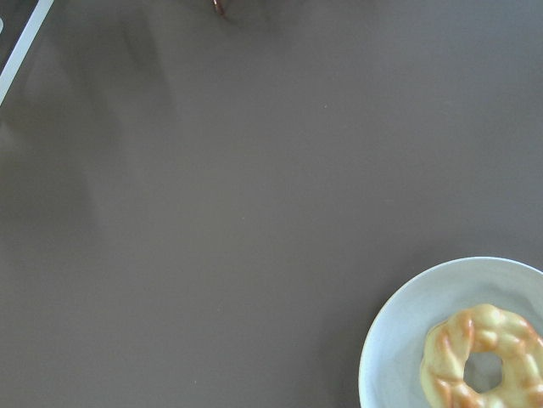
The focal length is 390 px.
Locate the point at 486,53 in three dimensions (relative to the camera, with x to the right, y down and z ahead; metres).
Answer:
(0.192, -0.137, 0.351)

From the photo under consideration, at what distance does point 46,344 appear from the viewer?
35.0 centimetres

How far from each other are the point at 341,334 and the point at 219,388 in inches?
4.59

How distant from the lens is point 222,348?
0.35 meters

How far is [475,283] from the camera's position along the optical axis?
0.34 m

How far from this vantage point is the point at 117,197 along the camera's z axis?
0.35 meters

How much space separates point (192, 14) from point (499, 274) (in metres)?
0.35

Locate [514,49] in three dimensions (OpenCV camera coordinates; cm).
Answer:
(21.7, -14.0, 35.0)

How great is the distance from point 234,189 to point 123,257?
0.381ft

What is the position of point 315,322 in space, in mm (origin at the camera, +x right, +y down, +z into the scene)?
(38, 102, 345)

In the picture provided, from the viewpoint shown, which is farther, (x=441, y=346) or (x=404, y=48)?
(x=404, y=48)

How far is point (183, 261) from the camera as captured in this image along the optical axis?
0.35 metres

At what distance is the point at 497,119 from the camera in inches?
13.71

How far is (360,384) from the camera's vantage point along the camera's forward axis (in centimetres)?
32.0

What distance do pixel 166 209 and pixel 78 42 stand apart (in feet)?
0.57

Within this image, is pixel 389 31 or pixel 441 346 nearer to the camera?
pixel 441 346

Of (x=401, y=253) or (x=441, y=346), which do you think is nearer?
(x=441, y=346)

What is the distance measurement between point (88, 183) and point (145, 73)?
4.40 inches

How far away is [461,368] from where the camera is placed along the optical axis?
319 millimetres

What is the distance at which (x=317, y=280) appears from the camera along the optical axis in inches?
13.65

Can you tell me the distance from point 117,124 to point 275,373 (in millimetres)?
262
